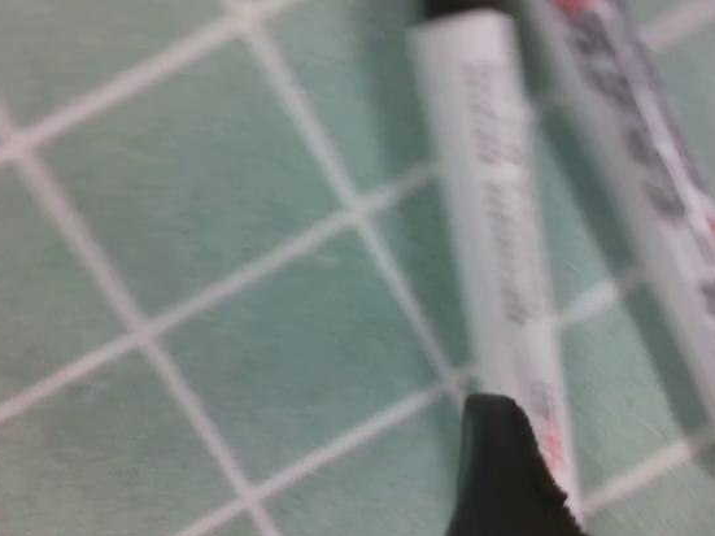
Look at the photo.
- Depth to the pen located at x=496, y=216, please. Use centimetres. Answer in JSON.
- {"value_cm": 14.5}
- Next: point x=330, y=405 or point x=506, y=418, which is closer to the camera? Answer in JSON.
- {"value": "point x=506, y=418"}
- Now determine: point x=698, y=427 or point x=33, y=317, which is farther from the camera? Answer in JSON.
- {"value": "point x=698, y=427"}
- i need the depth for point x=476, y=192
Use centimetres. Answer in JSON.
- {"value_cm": 14.5}
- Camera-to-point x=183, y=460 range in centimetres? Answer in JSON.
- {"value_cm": 15.3}
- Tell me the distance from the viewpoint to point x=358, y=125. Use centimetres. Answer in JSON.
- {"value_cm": 15.0}
